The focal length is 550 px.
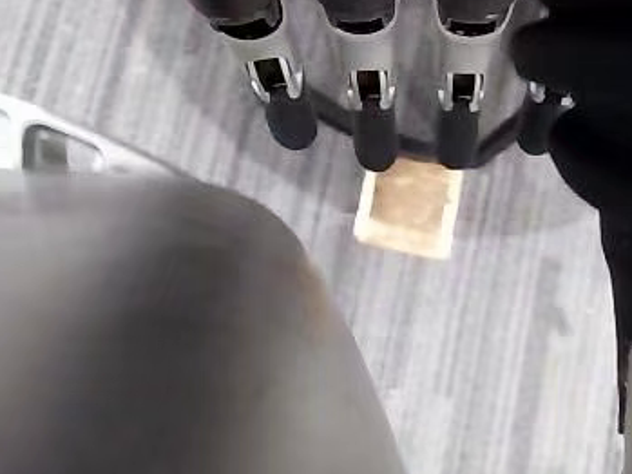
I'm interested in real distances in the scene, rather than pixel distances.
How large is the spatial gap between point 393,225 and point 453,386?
203 millimetres

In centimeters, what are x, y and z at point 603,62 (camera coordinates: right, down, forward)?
(3.1, -1.9, 5.7)

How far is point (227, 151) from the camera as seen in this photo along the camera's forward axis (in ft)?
2.08

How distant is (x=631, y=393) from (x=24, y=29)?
26.75 inches

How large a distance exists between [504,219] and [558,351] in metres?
0.18

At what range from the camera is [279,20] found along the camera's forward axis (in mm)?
141

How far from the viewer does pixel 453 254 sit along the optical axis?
2.107ft

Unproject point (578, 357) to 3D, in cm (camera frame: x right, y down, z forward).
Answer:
(33.2, 15.2, 64.1)

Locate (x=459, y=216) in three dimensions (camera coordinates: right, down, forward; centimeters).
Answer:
(17.2, -2.6, 64.9)

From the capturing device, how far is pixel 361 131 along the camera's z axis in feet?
0.63

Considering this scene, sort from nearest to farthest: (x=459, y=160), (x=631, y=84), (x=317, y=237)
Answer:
(x=631, y=84)
(x=459, y=160)
(x=317, y=237)

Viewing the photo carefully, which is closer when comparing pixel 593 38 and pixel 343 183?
pixel 593 38

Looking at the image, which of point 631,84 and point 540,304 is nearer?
point 631,84

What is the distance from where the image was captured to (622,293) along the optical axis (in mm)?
72

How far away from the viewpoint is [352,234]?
2.077 ft

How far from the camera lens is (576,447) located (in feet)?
2.04

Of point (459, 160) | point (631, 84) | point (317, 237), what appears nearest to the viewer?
point (631, 84)

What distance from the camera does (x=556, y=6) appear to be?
0.200ft

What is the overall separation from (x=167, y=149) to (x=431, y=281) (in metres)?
0.32

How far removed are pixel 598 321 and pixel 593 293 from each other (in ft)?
0.12

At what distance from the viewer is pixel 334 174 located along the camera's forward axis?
642mm

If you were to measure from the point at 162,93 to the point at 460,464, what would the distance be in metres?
0.52

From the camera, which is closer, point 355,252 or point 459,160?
point 459,160
